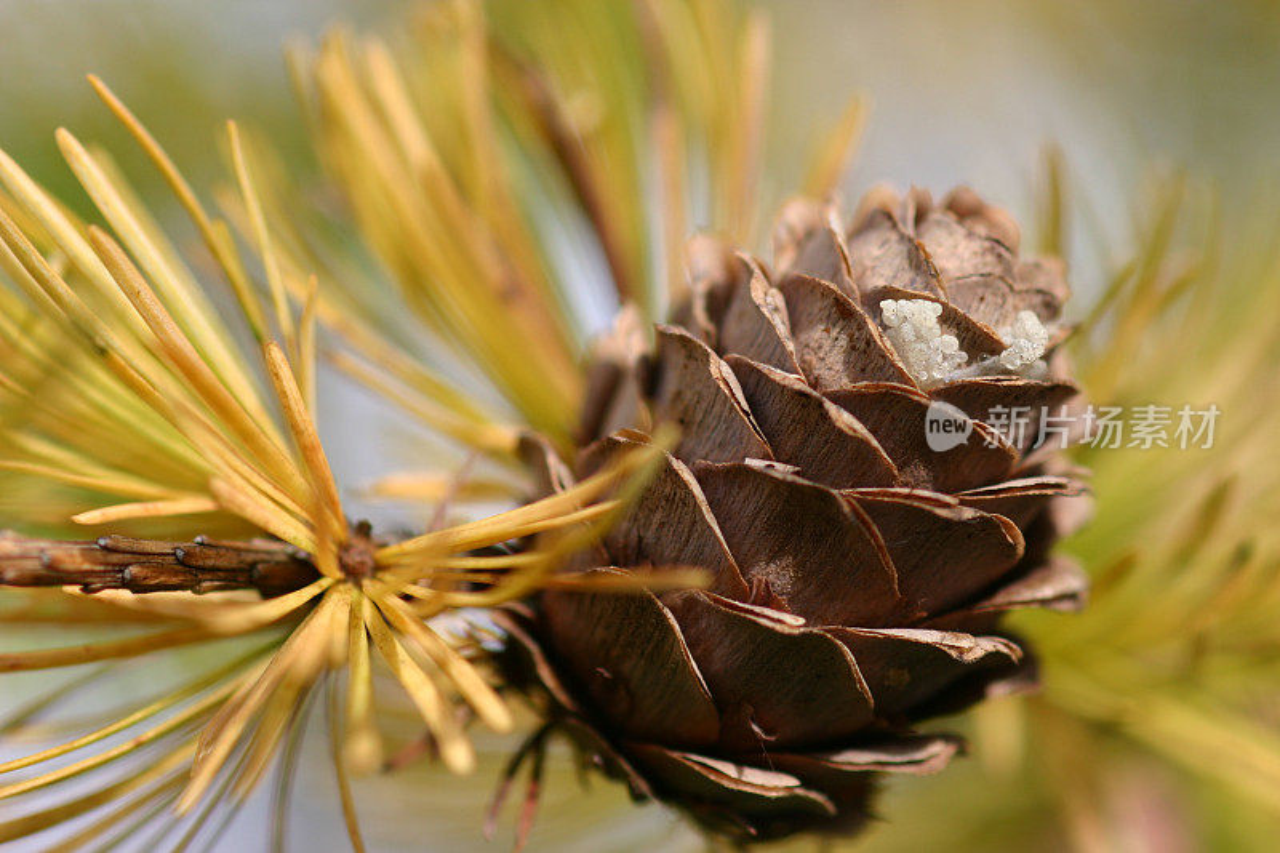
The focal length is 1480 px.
The z-distance from the camera to the pine cone at (816, 516) is 6.3 centimeters.
The real width of the pine cone at (816, 516) is roughly 2.3 centimeters.
The estimated width of the yellow pine needle at (162, 269) is 0.1 centimeters.
The vector from the pine cone at (816, 516) to the yellow pine needle at (162, 269) has a length of 3.0 centimeters.
Measured from the camera, the yellow pine needle at (162, 269) is 6.4 centimeters away.
